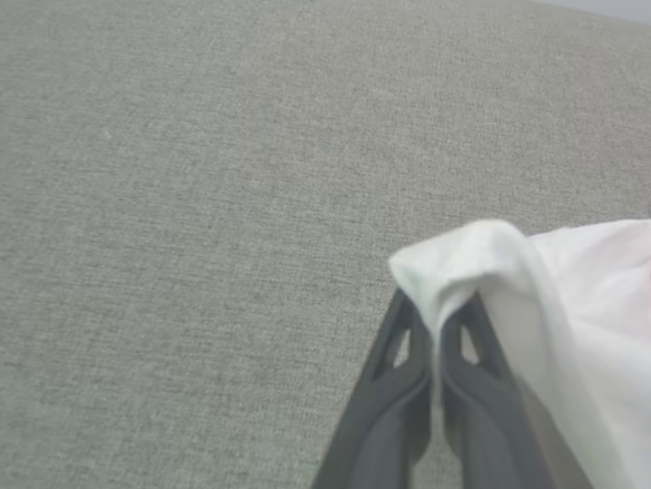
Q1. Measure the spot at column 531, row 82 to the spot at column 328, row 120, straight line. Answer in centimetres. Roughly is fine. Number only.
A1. 12

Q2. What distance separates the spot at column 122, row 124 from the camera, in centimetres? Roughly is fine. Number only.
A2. 27

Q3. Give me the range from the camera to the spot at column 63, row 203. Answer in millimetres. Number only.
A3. 234

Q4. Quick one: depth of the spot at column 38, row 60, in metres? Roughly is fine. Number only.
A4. 0.30

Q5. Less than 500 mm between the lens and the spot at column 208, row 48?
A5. Yes

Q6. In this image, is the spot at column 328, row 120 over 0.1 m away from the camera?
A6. Yes

